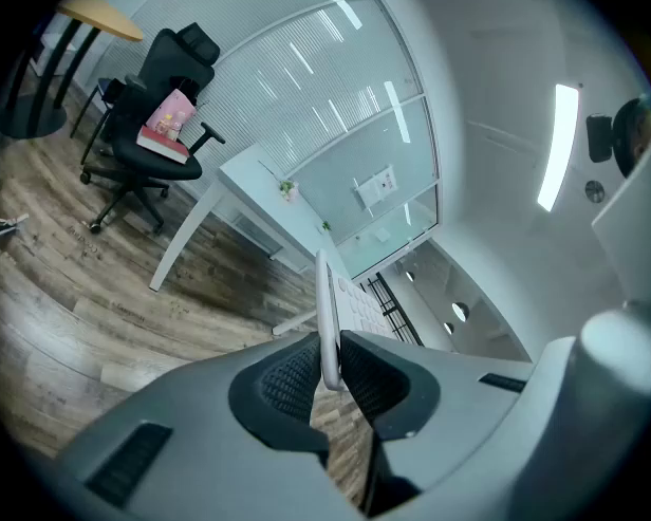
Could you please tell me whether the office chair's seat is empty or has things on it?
It has things on it.

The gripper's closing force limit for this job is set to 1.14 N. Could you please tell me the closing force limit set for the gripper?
The closing force limit is 1.14 N.

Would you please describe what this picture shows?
A gripper holds a flat white object with button-like shapes in an office with a wood-look floor, a white desk, a black chair and glass partitions.

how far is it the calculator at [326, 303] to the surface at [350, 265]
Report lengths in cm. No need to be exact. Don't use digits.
Two hundred seventy-six centimetres.

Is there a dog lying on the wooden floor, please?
No, there isn't.

